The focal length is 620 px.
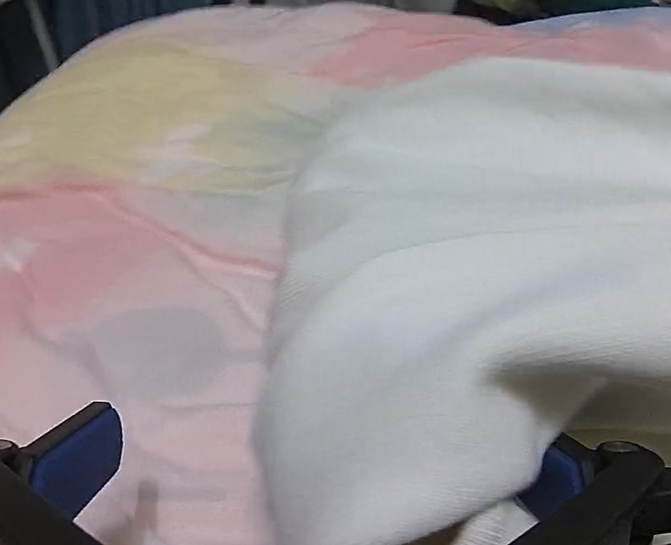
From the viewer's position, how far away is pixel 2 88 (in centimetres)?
192.3

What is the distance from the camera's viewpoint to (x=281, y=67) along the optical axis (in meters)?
0.531

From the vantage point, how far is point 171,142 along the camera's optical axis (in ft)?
1.433

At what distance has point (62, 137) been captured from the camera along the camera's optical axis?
45.1cm

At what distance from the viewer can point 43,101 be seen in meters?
0.517

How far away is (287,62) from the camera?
1.771 ft

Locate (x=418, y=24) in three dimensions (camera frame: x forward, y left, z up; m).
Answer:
(0.619, -0.090, 0.260)

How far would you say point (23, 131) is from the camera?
47.4 cm

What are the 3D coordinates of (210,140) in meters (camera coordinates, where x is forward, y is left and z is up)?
(0.439, 0.090, 0.095)

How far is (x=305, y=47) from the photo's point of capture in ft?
1.848

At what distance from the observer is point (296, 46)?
567 millimetres
